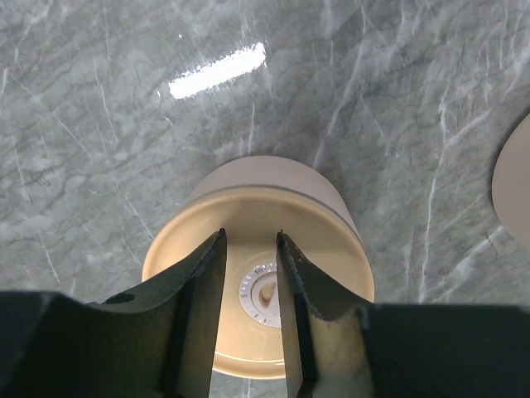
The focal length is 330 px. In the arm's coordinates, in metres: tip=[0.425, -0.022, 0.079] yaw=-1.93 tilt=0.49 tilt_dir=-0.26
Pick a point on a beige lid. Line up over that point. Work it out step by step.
Beige lid: pixel (510, 184)
Where the gripper would land: (251, 238)
Gap right in the image ~ 0.143 m
Gap up in the image ~ 0.013 m
Image right, in the arm's axes = (cos(yaw), sin(yaw)) = (cos(-1.93), sin(-1.93)) = (-0.352, -0.936)
Image up, in the arm's axes = (-sin(yaw), cos(yaw)) = (0.936, -0.352)
Move = gap right * image right + gap up * image up = 0.143 * (-0.352, -0.936) + 0.013 * (0.936, -0.352) = (-0.038, -0.138) m
Goal = tip + move = (0.425, -0.022) + (-0.038, -0.138) = (0.387, -0.160) m
Distance to move = sqrt((-0.038)**2 + (-0.138)**2) = 0.143 m
Lined up before moving (within 0.02 m)? 0.143 >= 0.02, so no
